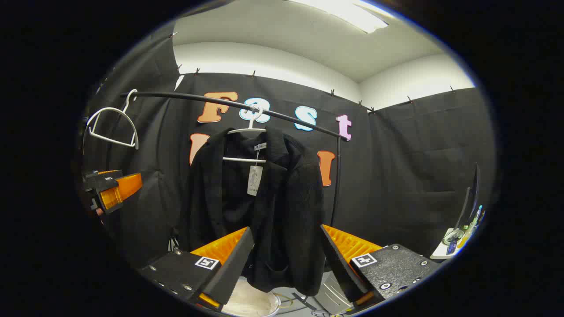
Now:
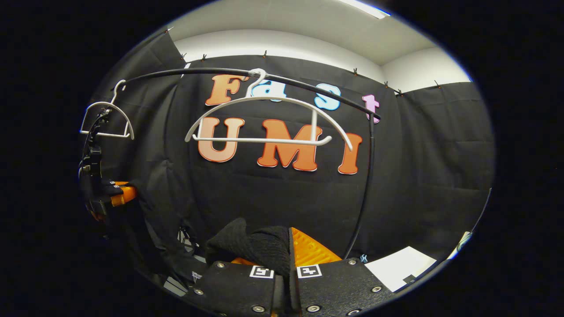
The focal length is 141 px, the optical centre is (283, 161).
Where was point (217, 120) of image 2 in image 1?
[207, 137]
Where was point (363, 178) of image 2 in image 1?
[333, 188]
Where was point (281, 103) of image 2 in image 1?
[265, 125]
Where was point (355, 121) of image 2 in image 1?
[328, 140]
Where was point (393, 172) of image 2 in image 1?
[364, 183]
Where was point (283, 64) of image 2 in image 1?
[268, 85]
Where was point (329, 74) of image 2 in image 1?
[309, 96]
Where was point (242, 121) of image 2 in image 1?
hidden
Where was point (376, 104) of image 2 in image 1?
[349, 123]
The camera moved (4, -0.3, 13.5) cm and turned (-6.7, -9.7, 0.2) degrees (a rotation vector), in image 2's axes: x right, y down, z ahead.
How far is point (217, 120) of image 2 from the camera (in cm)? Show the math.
Match in image 1: (207, 137)
Lens distortion: too large to triangulate
Depth ≈ 82.4 cm
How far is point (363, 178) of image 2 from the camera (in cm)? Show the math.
Match in image 1: (333, 188)
Lens distortion: too large to triangulate
Depth ≈ 91.9 cm
